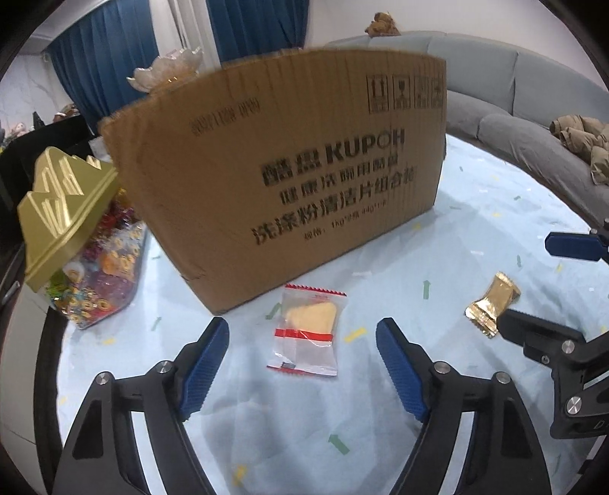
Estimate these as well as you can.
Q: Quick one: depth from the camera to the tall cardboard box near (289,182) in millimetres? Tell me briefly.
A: 124 mm.
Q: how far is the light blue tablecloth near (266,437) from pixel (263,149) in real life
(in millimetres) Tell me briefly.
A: 156 mm
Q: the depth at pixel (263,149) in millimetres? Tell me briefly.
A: The camera is 105 mm from pixel (263,149).
